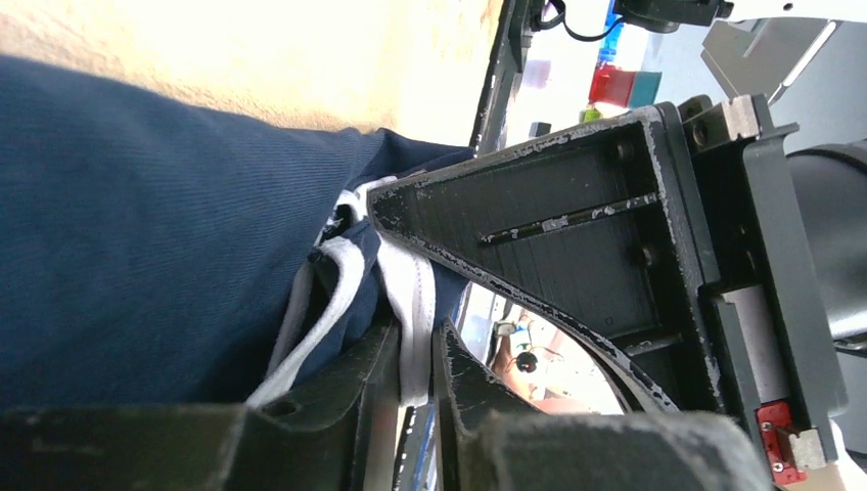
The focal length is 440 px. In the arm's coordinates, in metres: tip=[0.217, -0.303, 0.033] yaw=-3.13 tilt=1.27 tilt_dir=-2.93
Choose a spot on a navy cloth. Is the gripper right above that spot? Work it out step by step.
Navy cloth: pixel (170, 196)
Going straight down, the gripper lands at: (417, 320)
Gap right in the picture ≈ -0.058 m
Gap up in the picture ≈ 0.078 m
Picture right, in the arm's axes = (cos(yaw), sin(yaw)) = (cos(-3.13), sin(-3.13)) = (-1.000, -0.012)
Picture up, in the arm's axes = (-sin(yaw), cos(yaw)) = (0.012, -1.000)
Move = gap right × picture right + gap up × picture up = -0.058 × (-1.000, -0.012) + 0.078 × (0.012, -1.000) = (0.059, -0.077) m
Goal = tip + move = (0.217, -0.303) + (0.059, -0.077) = (0.276, -0.380) m
Distance to move = √(0.059² + (-0.077)²) = 0.097 m
Lined up (within 0.02 m)? 0.097 ≥ 0.02, so no
